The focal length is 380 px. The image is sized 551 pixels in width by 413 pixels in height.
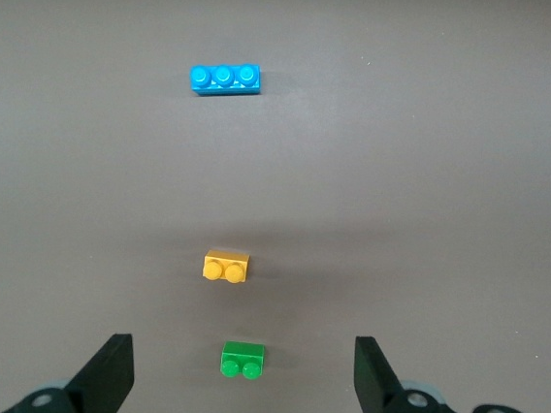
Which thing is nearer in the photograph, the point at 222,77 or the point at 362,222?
the point at 222,77

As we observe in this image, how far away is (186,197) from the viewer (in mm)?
570

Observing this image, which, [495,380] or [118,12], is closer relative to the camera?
[118,12]

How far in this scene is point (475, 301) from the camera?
595 millimetres

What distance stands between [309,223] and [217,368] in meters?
0.28

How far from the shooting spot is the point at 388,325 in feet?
1.97

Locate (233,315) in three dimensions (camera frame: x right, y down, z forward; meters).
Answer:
(-0.067, 0.173, 0.596)

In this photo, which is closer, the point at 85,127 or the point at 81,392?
the point at 81,392

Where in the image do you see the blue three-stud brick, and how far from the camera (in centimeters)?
(225, 79), 50.7 centimeters

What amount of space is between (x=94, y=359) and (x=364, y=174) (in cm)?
47.9

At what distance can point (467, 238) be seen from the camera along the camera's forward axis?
0.58 meters

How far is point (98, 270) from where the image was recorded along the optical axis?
0.58m

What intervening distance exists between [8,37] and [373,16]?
53.4 cm

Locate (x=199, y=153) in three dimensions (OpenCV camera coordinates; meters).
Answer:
(-0.114, -0.079, 0.562)

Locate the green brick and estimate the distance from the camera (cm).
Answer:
[243,359], 56.6 cm

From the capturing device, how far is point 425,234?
580mm

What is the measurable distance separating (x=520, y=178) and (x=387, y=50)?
279 mm

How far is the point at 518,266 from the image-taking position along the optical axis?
0.59 metres

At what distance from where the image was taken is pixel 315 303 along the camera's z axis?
59.4 centimetres
